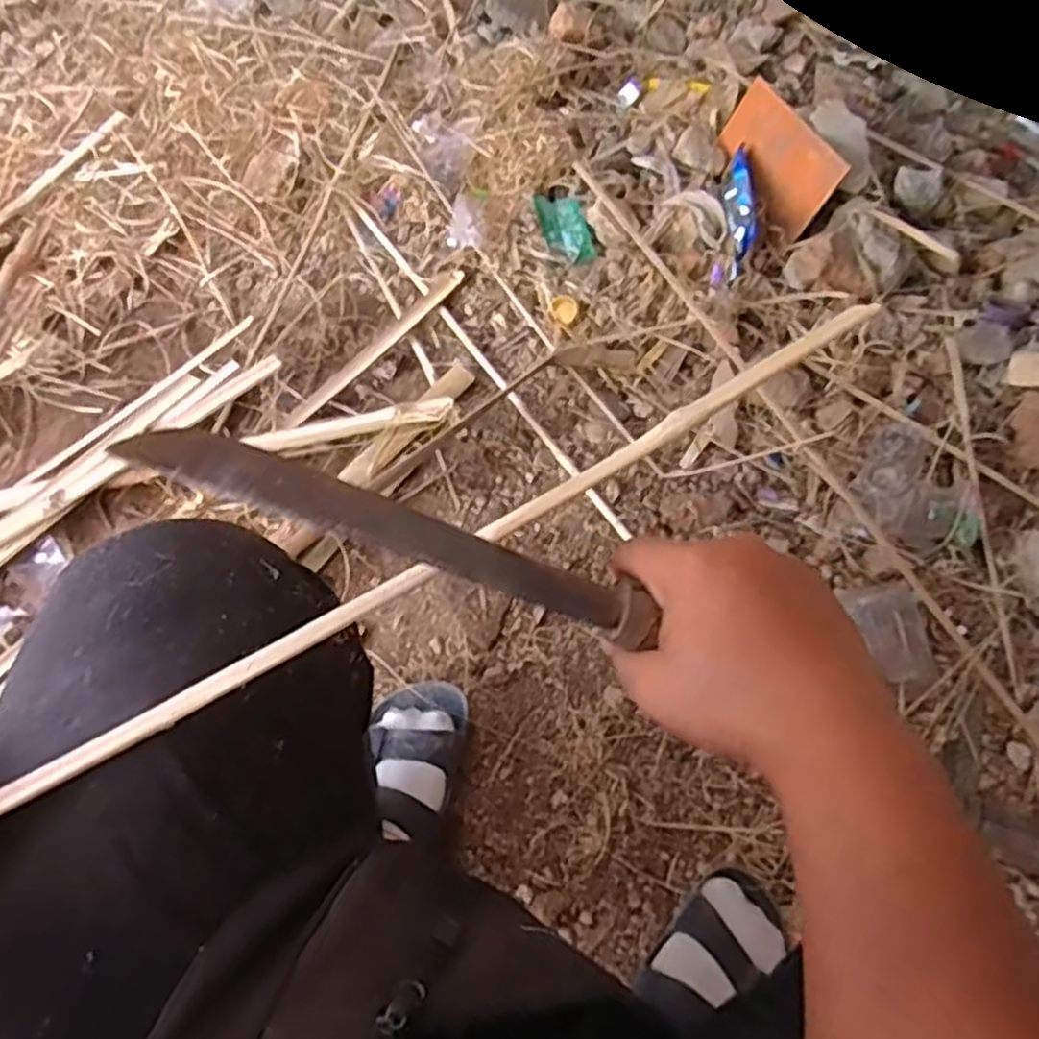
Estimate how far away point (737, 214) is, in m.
0.948
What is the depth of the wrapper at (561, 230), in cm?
100.1
